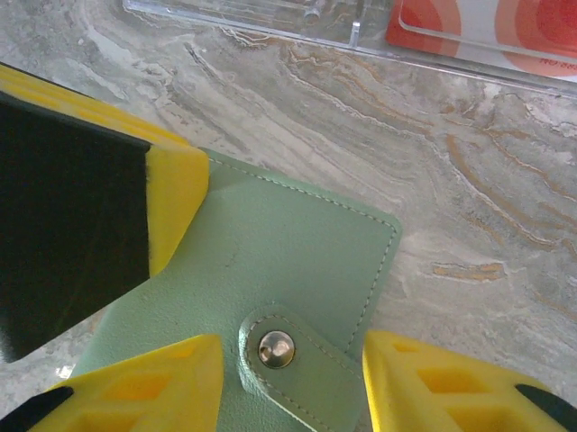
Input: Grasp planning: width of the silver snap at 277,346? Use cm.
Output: about 1.0 centimetres
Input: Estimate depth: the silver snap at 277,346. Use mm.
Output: about 102 millimetres
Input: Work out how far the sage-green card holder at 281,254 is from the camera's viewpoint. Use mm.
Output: about 119 millimetres
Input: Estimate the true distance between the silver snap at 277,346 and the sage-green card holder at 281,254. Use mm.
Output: about 30 millimetres
